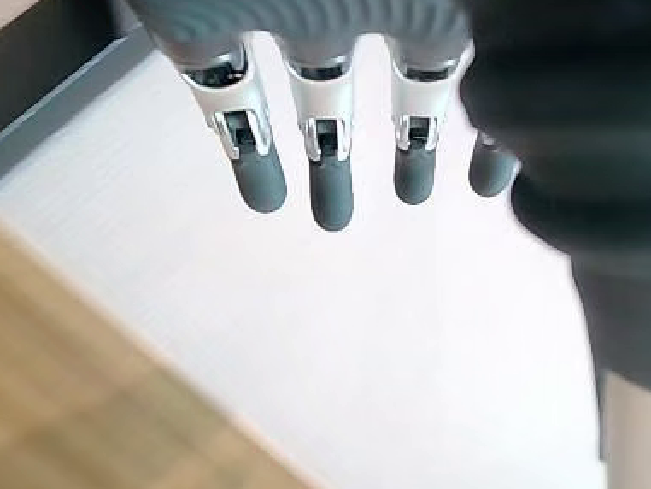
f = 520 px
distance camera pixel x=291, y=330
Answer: 0.166 meters
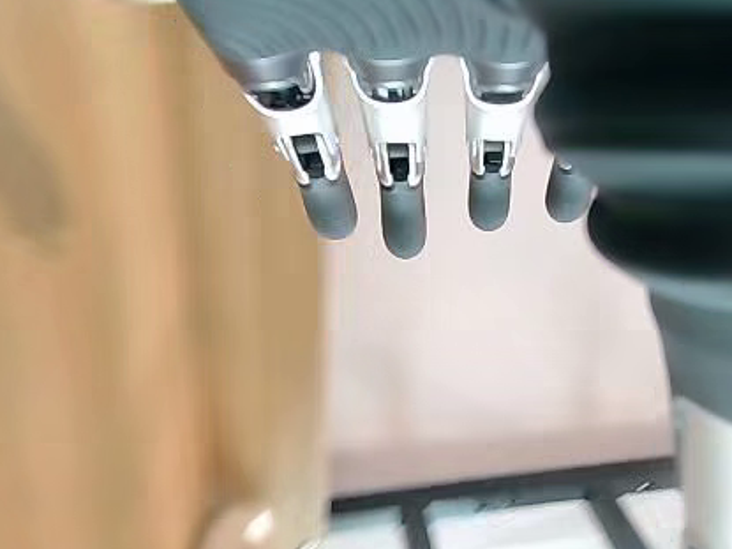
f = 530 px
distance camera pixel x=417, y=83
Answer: 0.091 meters
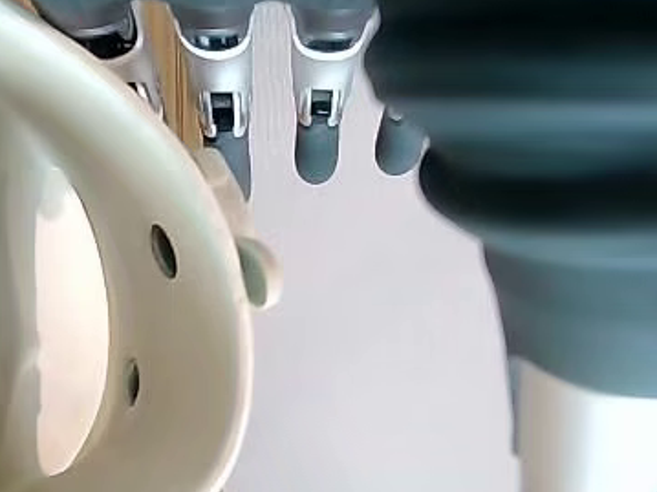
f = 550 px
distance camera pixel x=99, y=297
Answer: 0.118 meters
